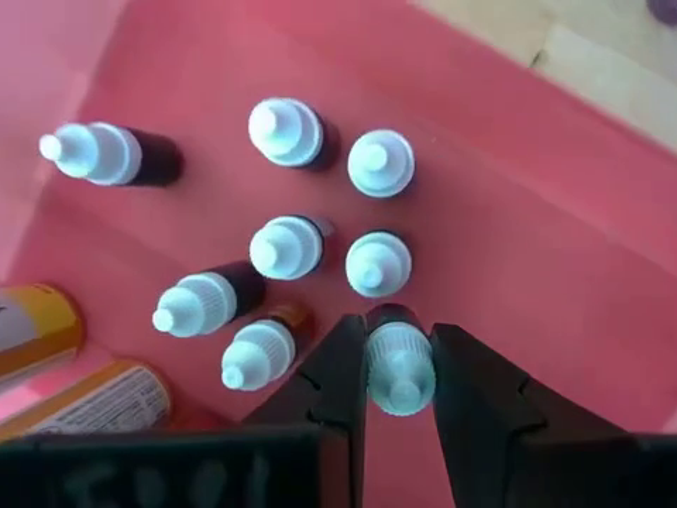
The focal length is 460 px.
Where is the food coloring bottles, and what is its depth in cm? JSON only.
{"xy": [288, 247], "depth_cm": 11.6}
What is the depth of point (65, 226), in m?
0.17
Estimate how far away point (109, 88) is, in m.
0.16
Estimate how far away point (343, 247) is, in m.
0.16
